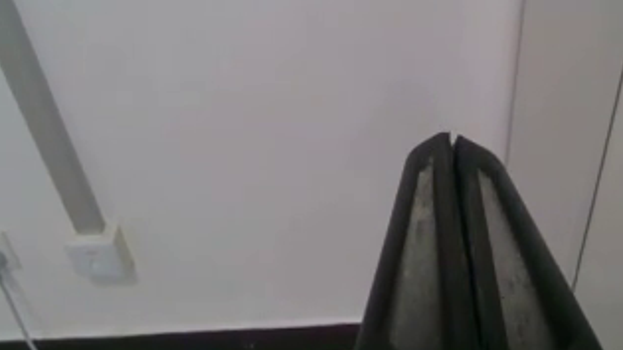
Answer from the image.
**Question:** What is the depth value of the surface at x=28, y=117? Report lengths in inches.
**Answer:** Roughly 31.0 in.

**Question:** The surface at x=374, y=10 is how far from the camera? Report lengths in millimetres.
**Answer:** Maybe 701 mm.

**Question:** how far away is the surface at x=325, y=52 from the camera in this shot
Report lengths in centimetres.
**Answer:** Close to 73.6 cm.

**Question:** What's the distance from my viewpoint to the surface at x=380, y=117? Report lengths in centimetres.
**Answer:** I'd say 78.3 cm.

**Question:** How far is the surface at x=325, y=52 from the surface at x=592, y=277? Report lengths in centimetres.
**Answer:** The distance is about 37.6 cm.

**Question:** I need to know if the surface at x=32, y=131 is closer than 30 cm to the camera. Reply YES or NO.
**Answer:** NO

